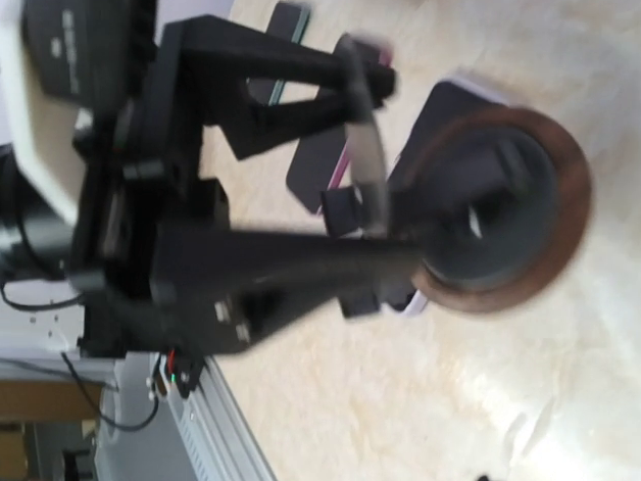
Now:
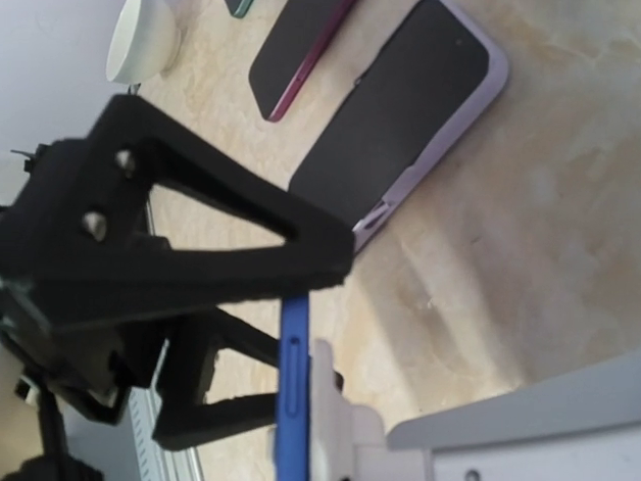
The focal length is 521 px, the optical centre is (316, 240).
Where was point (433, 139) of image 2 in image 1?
hidden
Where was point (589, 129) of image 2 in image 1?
[592, 138]
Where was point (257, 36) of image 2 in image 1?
[283, 151]
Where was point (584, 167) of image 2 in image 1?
[597, 166]
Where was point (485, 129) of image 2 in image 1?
hidden
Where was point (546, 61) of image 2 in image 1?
[546, 103]
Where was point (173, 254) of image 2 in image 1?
moved
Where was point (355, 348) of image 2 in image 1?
[452, 371]
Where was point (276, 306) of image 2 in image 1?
[363, 367]
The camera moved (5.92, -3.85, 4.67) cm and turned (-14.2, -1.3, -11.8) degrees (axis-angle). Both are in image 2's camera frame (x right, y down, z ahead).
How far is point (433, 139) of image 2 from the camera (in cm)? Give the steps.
In image 1: hidden, so can't triangulate
Depth by eye ≈ 22.9 cm
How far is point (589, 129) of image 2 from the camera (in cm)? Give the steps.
In image 1: (592, 138)
Lens distortion: too large to triangulate
Depth by eye ≈ 18.2 cm
